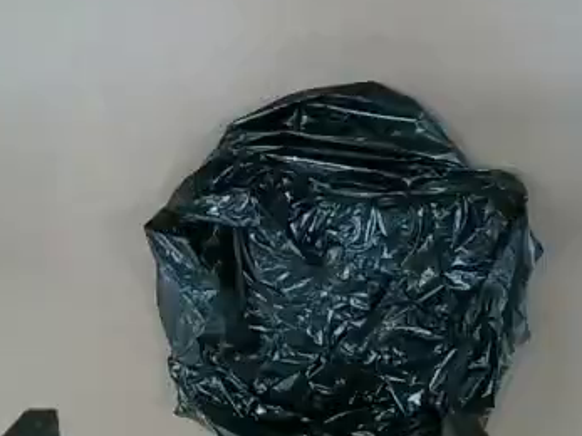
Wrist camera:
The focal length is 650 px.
Query: Find the real distance, not the image one, between the surface at x=403, y=265 and the crumpled black bag seen at x=346, y=287. No need to be exact.
Result: I'd say 6 centimeters.
Query: Work out how far the crumpled black bag seen at x=346, y=287 is from the camera's viewpoint. No need to be exact.
Result: Maybe 59 centimeters.
Query: Along the viewing direction, how far away is the surface at x=198, y=91? No need to be exact.
Result: The depth is 57 centimeters.
Query: How far does the camera sit from the surface at x=403, y=265? No need to be exact.
Result: The depth is 58 centimeters.
Query: I'd like the distance from the camera to the surface at x=410, y=383. No need to be exact.
Result: 61 centimeters or so.
